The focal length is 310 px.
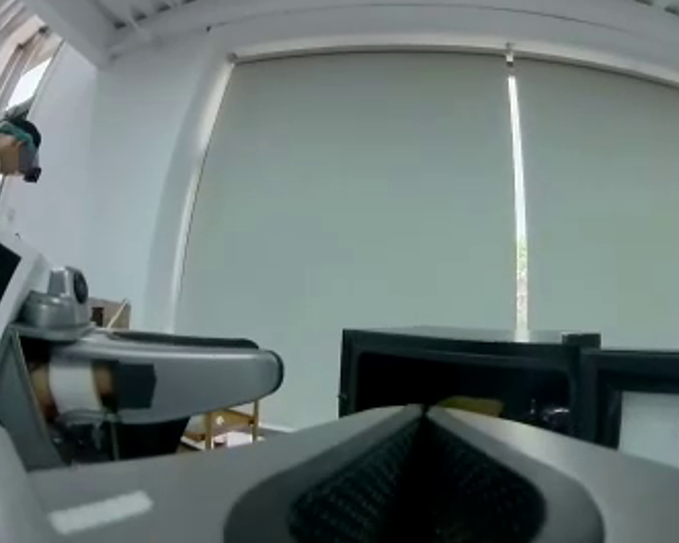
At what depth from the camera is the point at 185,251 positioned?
66.71 inches

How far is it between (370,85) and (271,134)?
23.43 inches

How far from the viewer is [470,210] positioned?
4.299 feet

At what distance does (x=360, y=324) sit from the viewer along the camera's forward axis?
1390 millimetres

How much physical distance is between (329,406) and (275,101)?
162.8 centimetres

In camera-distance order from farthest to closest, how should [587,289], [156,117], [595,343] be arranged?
[156,117] → [587,289] → [595,343]

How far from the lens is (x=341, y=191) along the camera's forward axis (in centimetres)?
148.8

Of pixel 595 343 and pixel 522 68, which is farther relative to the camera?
pixel 522 68

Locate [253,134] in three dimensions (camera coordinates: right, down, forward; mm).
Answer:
(-502, -749, 1675)

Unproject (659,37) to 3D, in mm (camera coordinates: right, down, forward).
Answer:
(1742, -1395, 885)

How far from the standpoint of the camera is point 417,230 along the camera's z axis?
53.83 inches

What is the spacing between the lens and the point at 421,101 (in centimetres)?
143.9

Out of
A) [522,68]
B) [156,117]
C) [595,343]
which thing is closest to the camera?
[595,343]

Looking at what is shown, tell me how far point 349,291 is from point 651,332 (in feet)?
4.899

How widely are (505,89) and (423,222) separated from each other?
88.7cm

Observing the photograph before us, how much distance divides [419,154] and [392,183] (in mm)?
198

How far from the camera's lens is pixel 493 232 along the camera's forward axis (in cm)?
127.1

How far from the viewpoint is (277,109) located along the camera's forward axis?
5.435ft

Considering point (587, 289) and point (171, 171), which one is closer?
point (587, 289)

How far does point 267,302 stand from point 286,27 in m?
1.543

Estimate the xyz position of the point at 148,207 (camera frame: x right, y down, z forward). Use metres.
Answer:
(-0.994, -0.311, 1.551)

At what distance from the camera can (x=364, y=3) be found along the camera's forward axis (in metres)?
1.370
